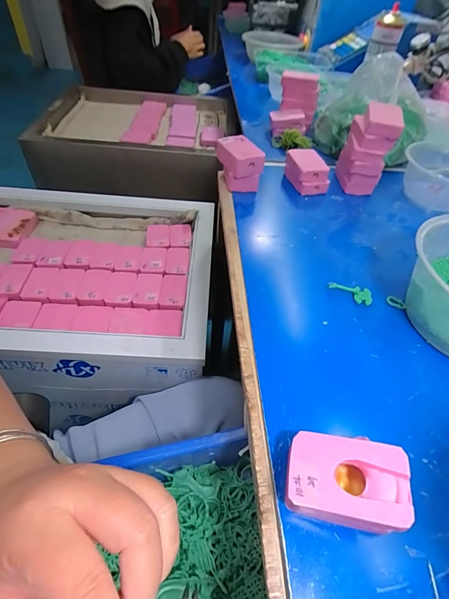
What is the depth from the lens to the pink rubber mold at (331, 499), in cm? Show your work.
Edges: (286, 482), (410, 482)
Real size across the line of sight ≈ 8.2 cm
Apparent size = 410 - 286 = 124 px
Focal length ≈ 330 px
Depth = focal length × real size / apparent size = 330 × 8.2 / 124 = 21.8 cm
